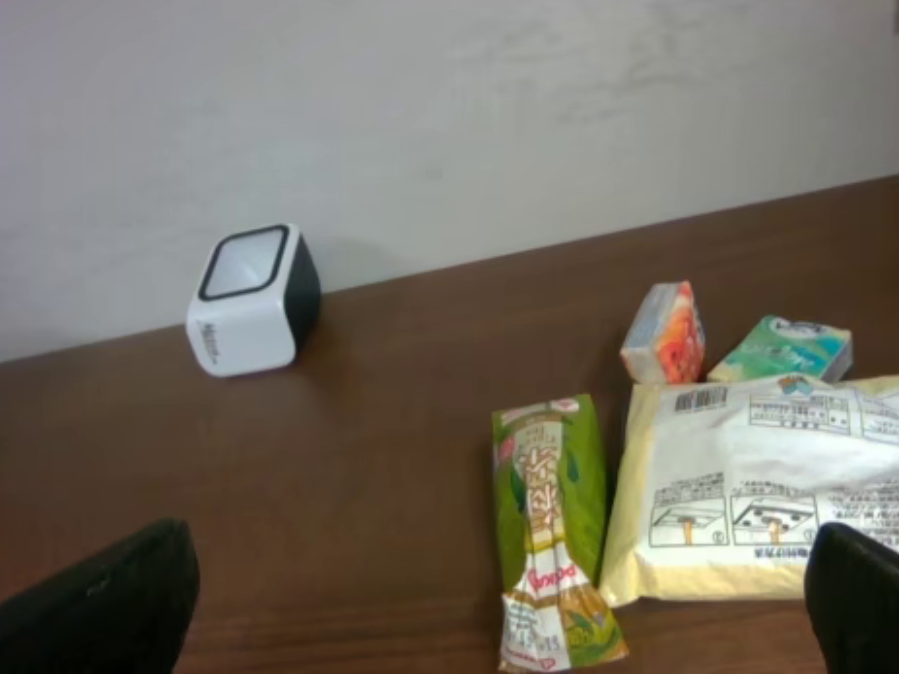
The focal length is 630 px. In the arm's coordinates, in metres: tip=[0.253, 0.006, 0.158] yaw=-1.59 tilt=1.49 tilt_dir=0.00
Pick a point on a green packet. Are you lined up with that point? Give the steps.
Green packet: at (552, 529)
Where the gripper would land if lowered straight down: below the image
Offset right in the image ≈ -0.007 m
Offset up in the image ≈ 0.114 m
Image right, in the arm's axes = (cos(yaw), sin(yaw)) = (cos(-1.59), sin(-1.59)) = (-0.019, -1.000)
Image up, in the arm's axes = (-sin(yaw), cos(yaw)) = (1.000, -0.019)
Move = offset right · image right + offset up · image up = -0.007 · (-0.019, -1.000) + 0.114 · (1.000, -0.019) = (0.114, 0.005) m
New position = tip + move = (0.253, 0.006) + (0.114, 0.005) = (0.367, 0.011) m
Distance to move = √(0.114² + 0.005²) = 0.114 m
Lined up (within 0.02 m)? 0.114 ≥ 0.02, so no
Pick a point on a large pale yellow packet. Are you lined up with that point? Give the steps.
Large pale yellow packet: at (874, 482)
Where the gripper would land if lowered straight down: below the image
Offset right in the image ≈ 0.120 m
Offset up in the image ≈ 0.118 m
Image right, in the arm's axes = (cos(yaw), sin(yaw)) = (cos(-1.59), sin(-1.59)) = (-0.019, -1.000)
Image up, in the arm's axes = (-sin(yaw), cos(yaw)) = (1.000, -0.019)
Move = offset right · image right + offset up · image up = 0.120 · (-0.019, -1.000) + 0.118 · (1.000, -0.019) = (0.116, -0.122) m
New position = tip + move = (0.253, 0.006) + (0.116, -0.122) = (0.369, -0.116) m
Distance to move = √(0.116² + (-0.122)²) = 0.168 m
Lined up (within 0.02 m)? 0.168 ≥ 0.02, so no
